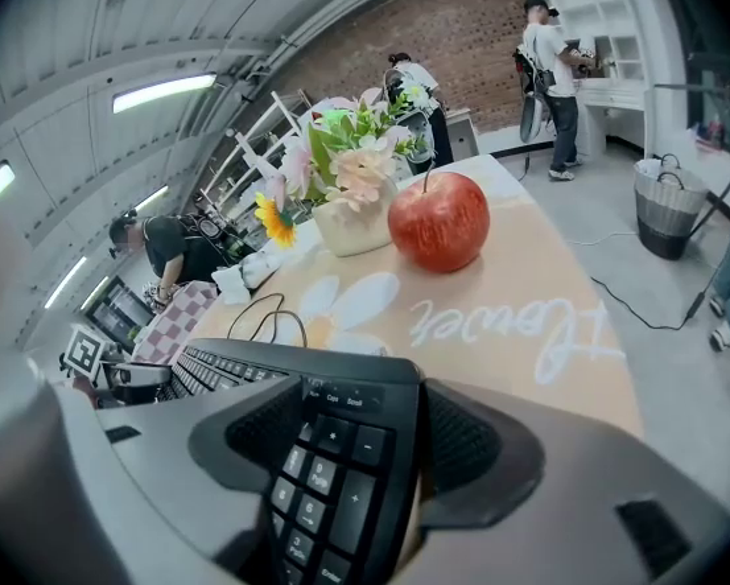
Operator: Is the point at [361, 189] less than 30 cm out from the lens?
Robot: Yes.
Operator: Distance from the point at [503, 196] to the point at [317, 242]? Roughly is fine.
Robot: Approx. 32 cm.
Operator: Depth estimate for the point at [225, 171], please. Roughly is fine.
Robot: Approx. 289 cm.
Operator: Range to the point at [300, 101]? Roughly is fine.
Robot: Approx. 212 cm.
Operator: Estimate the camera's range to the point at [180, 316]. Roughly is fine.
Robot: Approx. 94 cm.
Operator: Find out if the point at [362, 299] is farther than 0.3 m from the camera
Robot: No.
